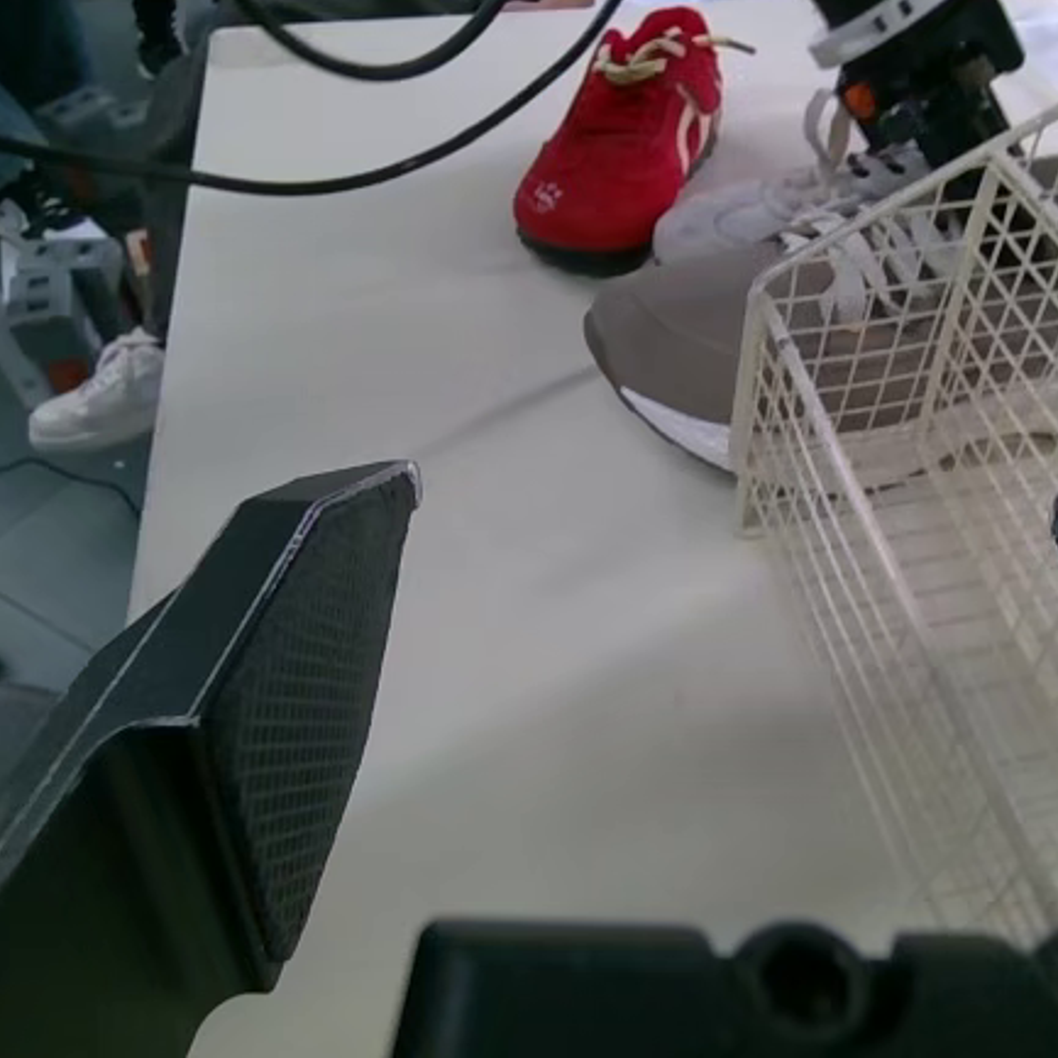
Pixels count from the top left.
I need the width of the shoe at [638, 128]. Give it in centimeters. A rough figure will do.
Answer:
6 centimeters, roughly.
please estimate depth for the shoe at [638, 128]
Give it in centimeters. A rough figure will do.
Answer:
That's 43 centimeters.
